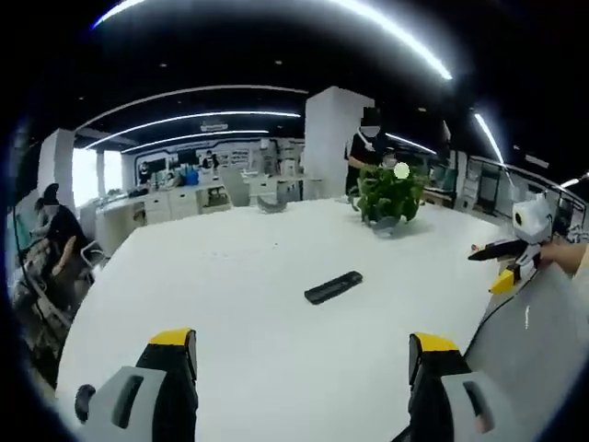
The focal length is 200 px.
Determine whether the surface at (192, 98) is located at a distance greater than 100 cm from the camera. (yes/no)
=> Yes
I wonder if the surface at (236, 141) is further away from the camera than the surface at (326, 147). (yes/no)
=> Yes
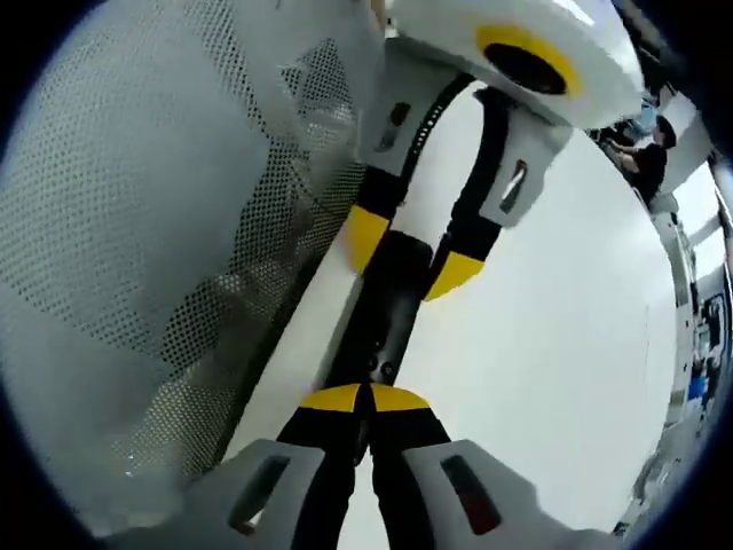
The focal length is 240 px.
Determine whether the surface at (560, 262) is located at a distance greater than 50 cm from the camera. (yes/no)
=> No
I wonder if the surface at (414, 471) is further away from the camera than the surface at (422, 320). (yes/no)
=> No
